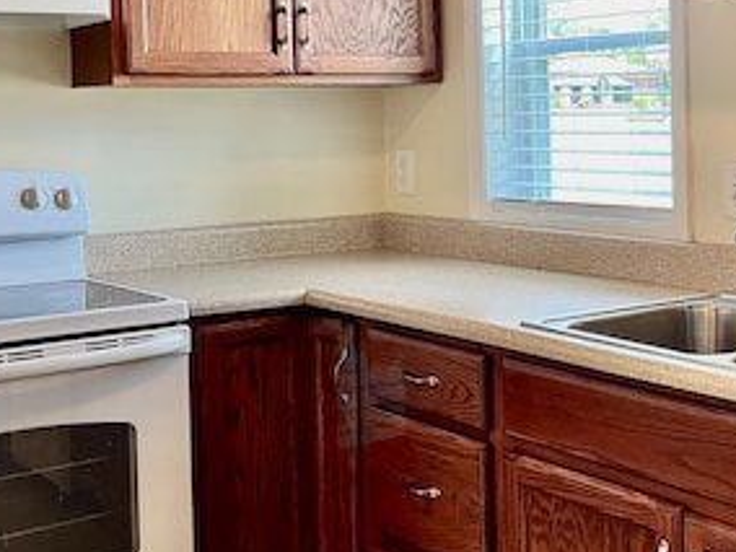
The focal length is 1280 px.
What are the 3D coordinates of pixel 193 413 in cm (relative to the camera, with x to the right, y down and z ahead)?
(-37, 29, 278)

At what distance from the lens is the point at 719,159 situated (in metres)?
2.61

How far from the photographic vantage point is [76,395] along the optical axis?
2.54 meters

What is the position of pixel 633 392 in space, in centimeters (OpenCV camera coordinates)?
(42, 18, 202)

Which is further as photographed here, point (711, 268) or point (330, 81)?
point (330, 81)

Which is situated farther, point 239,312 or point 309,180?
point 309,180

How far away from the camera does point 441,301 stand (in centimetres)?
260

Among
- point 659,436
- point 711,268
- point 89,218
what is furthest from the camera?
point 89,218

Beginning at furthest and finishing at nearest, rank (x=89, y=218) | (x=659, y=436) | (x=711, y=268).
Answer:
(x=89, y=218) → (x=711, y=268) → (x=659, y=436)

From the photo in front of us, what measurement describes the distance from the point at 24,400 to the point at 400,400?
0.72m

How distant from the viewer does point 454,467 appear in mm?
2470

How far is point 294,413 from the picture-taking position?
291cm

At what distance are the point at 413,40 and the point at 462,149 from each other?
31cm

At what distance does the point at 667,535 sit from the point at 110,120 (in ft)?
6.01

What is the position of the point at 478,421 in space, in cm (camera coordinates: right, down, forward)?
(21, 27, 240)

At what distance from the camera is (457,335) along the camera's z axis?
7.88 feet

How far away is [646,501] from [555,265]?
1055 millimetres

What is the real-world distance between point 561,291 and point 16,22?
137 centimetres

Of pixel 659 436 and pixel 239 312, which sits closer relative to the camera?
pixel 659 436

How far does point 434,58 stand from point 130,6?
0.85 m

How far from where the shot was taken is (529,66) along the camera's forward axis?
3140mm

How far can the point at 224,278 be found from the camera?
3.07 metres

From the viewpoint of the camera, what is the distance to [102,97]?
321 cm
